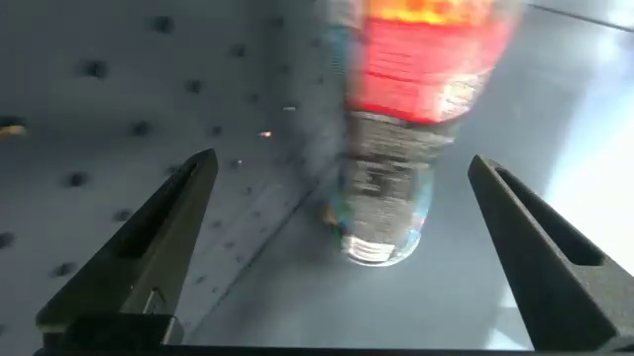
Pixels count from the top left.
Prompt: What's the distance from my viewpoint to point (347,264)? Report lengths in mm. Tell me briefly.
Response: Depth: 211 mm.

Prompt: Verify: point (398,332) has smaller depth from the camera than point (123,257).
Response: nope

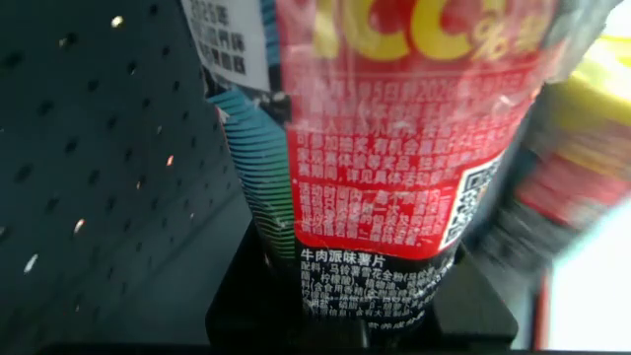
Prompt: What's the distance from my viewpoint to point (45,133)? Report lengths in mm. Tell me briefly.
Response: Depth: 129 mm.

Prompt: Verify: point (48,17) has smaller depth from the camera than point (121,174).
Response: yep

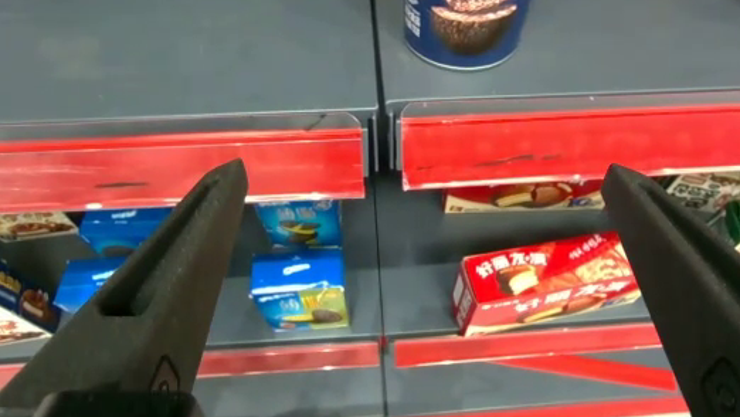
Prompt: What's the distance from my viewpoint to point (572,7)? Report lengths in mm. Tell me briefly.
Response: Depth: 258 mm.

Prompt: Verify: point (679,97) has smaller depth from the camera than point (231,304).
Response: yep

